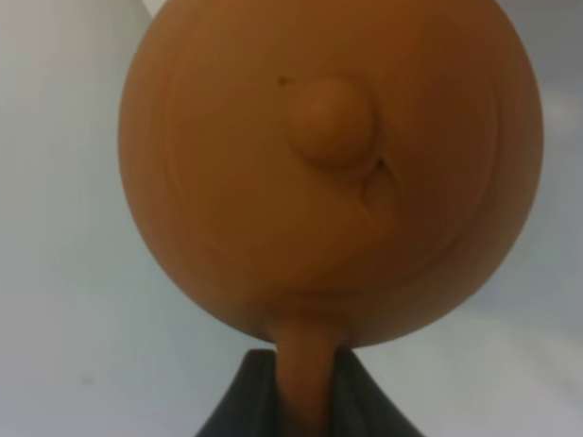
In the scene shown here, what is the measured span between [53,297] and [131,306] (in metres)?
0.035

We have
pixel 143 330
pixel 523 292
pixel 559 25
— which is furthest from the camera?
pixel 143 330

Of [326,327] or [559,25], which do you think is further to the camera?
[559,25]

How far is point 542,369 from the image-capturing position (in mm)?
219

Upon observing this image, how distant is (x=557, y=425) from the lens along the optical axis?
225 mm

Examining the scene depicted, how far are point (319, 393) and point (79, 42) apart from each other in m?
0.188

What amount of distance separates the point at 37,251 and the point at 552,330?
0.213 m

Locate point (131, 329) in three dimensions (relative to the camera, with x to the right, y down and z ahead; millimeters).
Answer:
(-74, 51, 266)

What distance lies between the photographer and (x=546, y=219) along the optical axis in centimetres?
19.9

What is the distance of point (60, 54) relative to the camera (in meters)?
0.229

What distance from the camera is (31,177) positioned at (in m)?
0.245

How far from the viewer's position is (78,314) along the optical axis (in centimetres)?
26.3

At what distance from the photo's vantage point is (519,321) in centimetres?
21.7

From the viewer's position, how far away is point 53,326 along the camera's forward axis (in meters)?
0.266

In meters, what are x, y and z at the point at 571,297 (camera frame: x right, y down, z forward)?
(0.098, 0.028, 0.204)

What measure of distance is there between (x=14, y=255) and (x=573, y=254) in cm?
22.6

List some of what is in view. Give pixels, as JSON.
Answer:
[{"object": "brown teapot", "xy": [326, 162]}]

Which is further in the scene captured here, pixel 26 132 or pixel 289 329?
pixel 26 132
